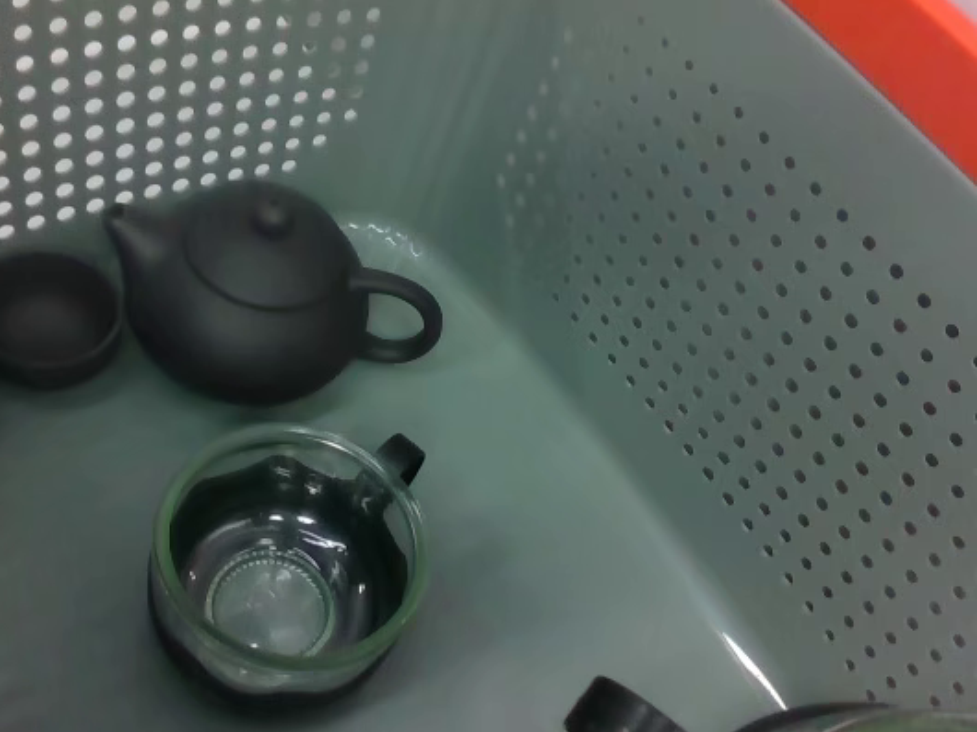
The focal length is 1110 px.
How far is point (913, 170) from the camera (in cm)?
27.9
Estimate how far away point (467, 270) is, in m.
0.438
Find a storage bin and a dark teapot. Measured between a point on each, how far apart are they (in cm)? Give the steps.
Storage bin: pixel (688, 412), depth ~ 36.8 cm
Dark teapot: pixel (249, 288), depth ~ 35.0 cm
Gap in the image plane ~ 14.7 cm
Depth gap = 36.8 - 35.0 = 1.8 cm
Straight-line distance = sqrt(gap in the image plane**2 + depth gap**2) = sqrt(14.7**2 + 1.8**2) = 14.8 cm
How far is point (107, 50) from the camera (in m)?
0.333
